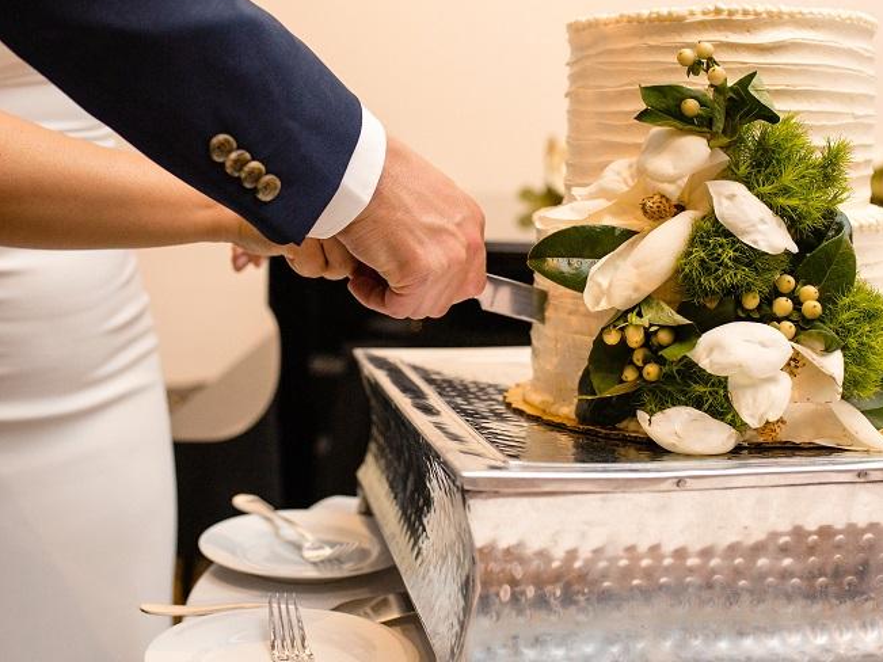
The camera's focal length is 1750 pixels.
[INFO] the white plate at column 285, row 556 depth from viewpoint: 52.1 in
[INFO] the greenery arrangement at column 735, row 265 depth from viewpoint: 41.4 in
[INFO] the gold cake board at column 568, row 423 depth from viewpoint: 45.8 in
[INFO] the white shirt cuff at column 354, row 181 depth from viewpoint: 39.5 in
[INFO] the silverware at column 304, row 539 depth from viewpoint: 53.2 in
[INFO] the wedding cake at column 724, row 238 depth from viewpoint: 41.7 in
